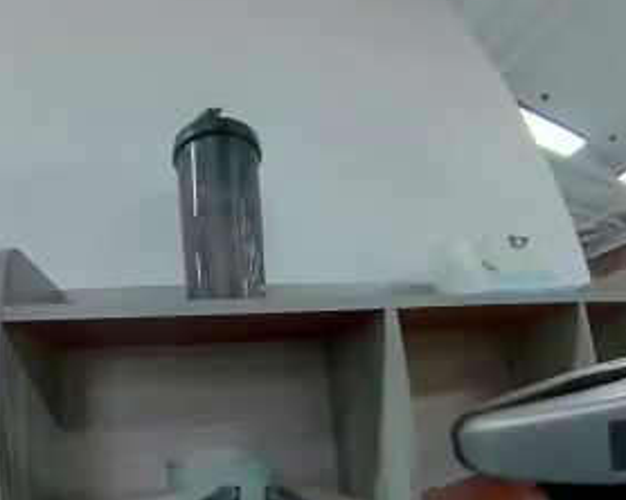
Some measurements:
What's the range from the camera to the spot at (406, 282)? 18.4 in
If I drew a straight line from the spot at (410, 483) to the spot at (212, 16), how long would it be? 30.9 in
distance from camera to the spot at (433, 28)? 35.6 in
